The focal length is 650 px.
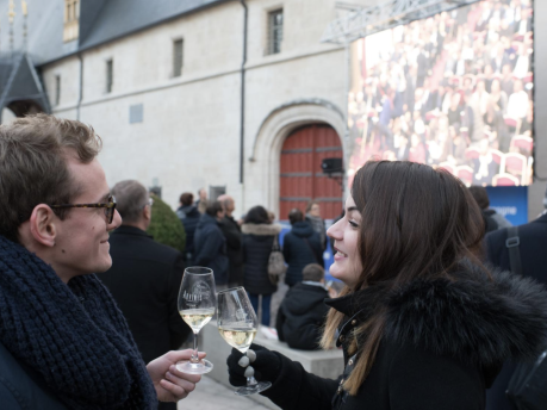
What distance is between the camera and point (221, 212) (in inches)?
345

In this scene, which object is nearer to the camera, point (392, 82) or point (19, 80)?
point (392, 82)

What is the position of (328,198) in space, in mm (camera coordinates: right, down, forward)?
(1440, -172, 17016)

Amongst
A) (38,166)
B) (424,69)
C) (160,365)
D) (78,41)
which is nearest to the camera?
(38,166)

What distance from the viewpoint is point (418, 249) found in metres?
1.74

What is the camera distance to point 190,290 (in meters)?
2.38

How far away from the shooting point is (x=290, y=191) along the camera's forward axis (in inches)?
715

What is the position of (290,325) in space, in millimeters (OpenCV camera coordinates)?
(139, 1005, 5399)

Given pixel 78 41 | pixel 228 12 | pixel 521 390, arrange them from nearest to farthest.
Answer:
1. pixel 521 390
2. pixel 228 12
3. pixel 78 41

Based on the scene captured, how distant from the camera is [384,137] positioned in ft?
44.2

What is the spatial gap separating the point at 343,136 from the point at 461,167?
4216 mm

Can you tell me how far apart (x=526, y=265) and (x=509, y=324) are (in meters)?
1.74

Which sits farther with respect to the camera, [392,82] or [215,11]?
[215,11]

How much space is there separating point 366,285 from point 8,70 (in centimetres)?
2967

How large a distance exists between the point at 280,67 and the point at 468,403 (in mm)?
16238

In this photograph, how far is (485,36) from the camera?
1121 centimetres

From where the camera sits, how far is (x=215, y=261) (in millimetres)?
8296

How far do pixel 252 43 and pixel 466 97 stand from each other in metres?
8.16

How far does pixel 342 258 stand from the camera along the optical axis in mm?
1920

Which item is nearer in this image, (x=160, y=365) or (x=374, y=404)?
(x=374, y=404)

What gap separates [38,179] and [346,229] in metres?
0.86

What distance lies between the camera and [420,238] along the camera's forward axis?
1.74m

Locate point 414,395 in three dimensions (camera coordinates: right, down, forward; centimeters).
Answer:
(34, 45, 155)
